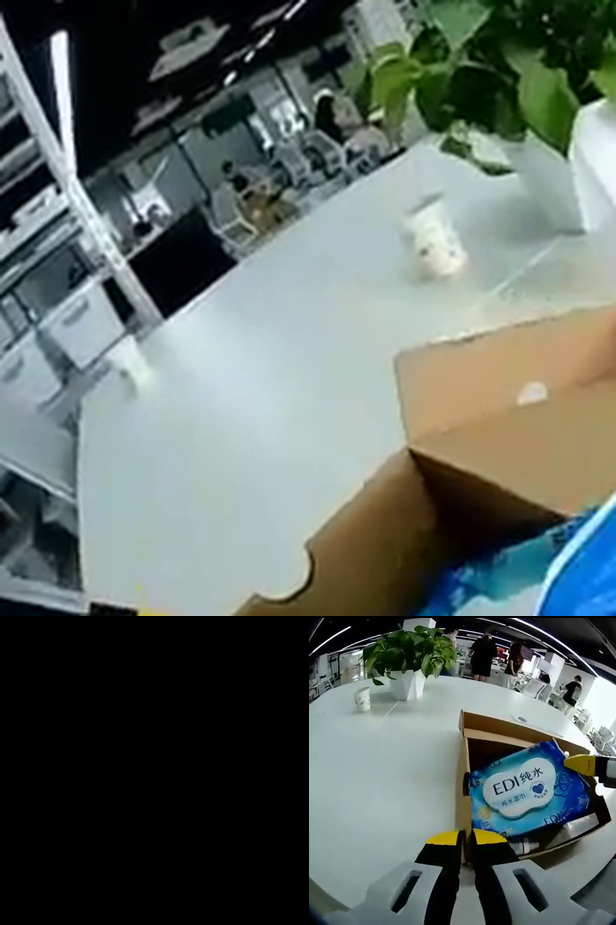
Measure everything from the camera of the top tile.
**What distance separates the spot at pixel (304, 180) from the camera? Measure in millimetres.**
6241 mm

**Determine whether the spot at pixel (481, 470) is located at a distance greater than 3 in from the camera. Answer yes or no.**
yes

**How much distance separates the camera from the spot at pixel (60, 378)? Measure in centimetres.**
213.7 cm

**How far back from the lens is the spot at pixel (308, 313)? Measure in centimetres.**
84.4 cm

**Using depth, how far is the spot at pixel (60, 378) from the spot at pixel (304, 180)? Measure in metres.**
4.476 m

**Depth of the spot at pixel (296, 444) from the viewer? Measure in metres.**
0.522 m

